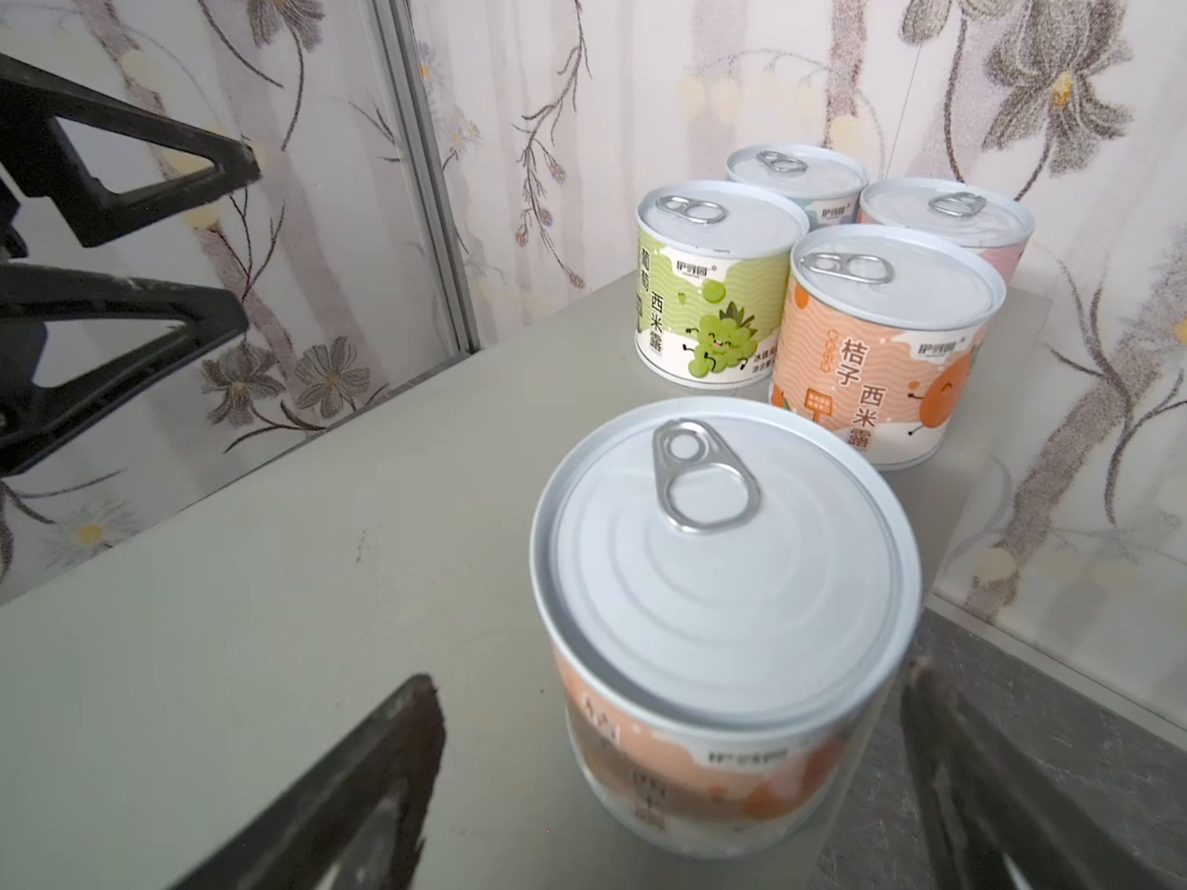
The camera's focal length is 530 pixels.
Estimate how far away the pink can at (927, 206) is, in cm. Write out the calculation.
Physical span ≈ 7.8 cm
Opposite edges: (872, 183), (1024, 248)
Apparent span = √((1024 - 872)² + (248 - 183)²) = 165 px
Depth = focal length × physical span / apparent span = 530 × 7.8 / 165 = 25.1 cm
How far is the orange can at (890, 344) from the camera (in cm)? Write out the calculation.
Physical span ≈ 6.7 cm
Opposite edges: (787, 299), (966, 377)
Apparent span = √((966 - 787)² + (377 - 299)²) = 195 px
Depth = focal length × physical span / apparent span = 530 × 6.7 / 195 = 18.2 cm
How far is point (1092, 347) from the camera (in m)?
0.411
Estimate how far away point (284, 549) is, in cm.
17.0
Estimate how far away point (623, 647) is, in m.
0.090
